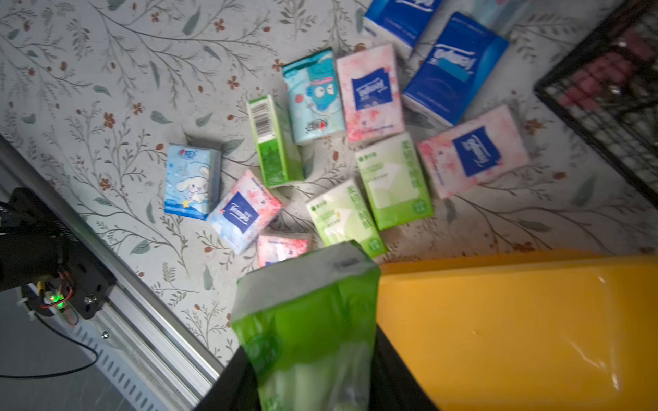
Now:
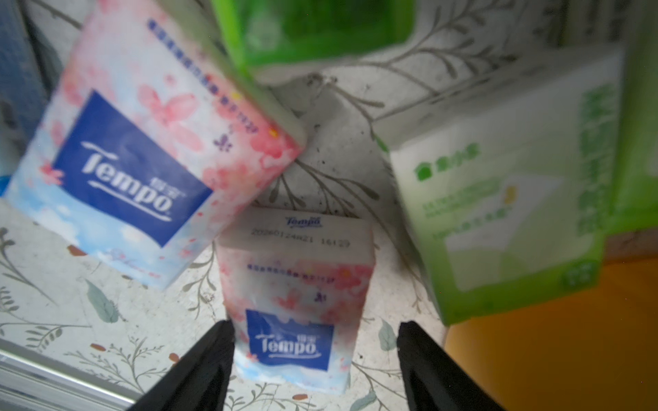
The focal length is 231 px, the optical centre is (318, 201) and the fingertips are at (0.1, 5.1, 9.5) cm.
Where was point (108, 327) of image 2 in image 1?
[205, 293]
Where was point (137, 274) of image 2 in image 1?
[233, 245]
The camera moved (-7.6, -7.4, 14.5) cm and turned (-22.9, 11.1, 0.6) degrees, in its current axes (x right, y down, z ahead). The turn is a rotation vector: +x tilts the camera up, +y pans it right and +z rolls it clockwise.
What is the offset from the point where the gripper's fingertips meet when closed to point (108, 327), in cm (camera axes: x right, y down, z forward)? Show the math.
Same point in image 1: (205, 293)
Lens distortion: small
With the camera's turn undone = (205, 293) rotated by (22.9, -11.1, -0.6) degrees = (155, 202)
Disparity in y = 202 - 327 = -125 px
Pixels from centre = 202 - 201 = 1 px
Depth = (focal length * move down - pixels from centre * move ahead) / disparity = (231 * (-7.4) - 1 * 14.5) / (-125) = (-1709.4 - 14.5) / (-125) = -1723.9 / (-125) = 13.8 cm
Right of the camera ~ -12.6 cm
Down from the camera ~ 7.1 cm
Offset = (right, down, depth) - fingertips = (-12.6, 7.1, 13.8) - (0.1, 5.1, 9.5) = (-12.7, 2.0, 4.3) cm
Between the fingers? no
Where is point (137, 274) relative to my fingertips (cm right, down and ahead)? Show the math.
Same point in image 1: (233, 245)
Lens distortion: small
With the camera's turn undone = (233, 245) rotated by (22.9, -11.1, -0.6) degrees = (177, 152)
Disparity in y = 152 - 274 = -122 px
Pixels from centre = 152 - 201 = -49 px
Depth = (focal length * move down - pixels from centre * move ahead) / disparity = (231 * (-7.4) - (-49) * 14.5) / (-122) = (-1709.4 - (-710.5)) / (-122) = -998.9 / (-122) = 8.2 cm
Right of the camera = (x - centre x) * depth / focal length = (137 - 318) * 8.2 / 231 = -6.4 cm
Down from the camera = (y - centre y) * depth / focal length = (274 - 201) * 8.2 / 231 = 2.6 cm
Offset = (right, down, depth) - fingertips = (-6.4, 2.6, 8.2) - (0.1, 5.1, 9.5) = (-6.5, -2.5, -1.3) cm
Between the fingers? no
